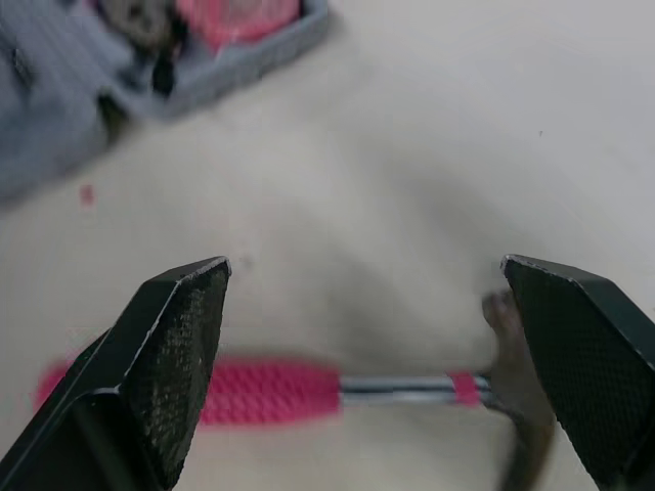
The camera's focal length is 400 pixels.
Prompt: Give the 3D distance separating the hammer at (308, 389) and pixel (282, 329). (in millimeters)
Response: Straight line: 27 mm.

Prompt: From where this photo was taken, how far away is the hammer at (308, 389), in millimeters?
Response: Depth: 133 mm.

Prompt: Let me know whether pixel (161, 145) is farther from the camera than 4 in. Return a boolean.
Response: true

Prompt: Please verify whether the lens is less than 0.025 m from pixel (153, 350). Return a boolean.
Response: false

